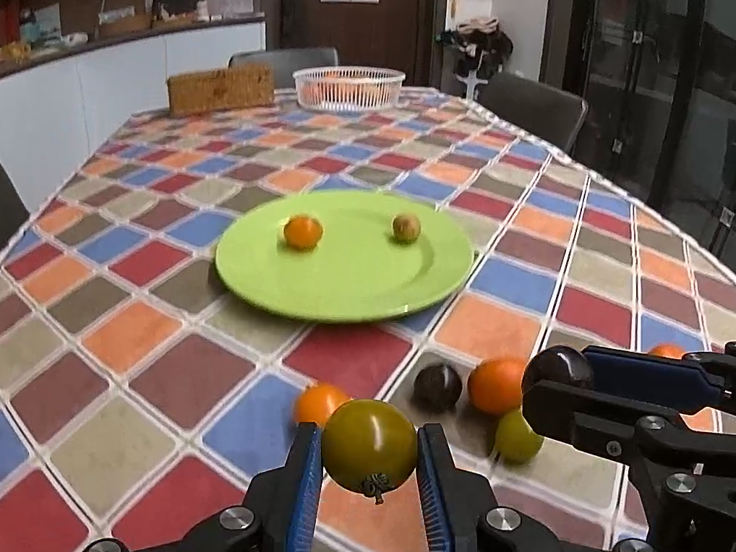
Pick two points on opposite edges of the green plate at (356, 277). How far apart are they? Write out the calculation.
Physical size ≈ 21.2 cm
Edge pixels: (215, 256), (473, 256)
Apparent size = 473 - 215 = 258 px
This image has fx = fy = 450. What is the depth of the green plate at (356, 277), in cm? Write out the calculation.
Depth = focal length * physical size / apparent size = 450 * 21.2 / 258 = 37.0 cm
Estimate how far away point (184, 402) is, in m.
0.252
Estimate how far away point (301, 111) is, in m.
0.864
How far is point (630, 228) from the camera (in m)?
0.482
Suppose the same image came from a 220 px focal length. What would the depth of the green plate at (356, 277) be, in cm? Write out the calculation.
Depth = focal length * physical size / apparent size = 220 * 21.2 / 258 = 18.1 cm
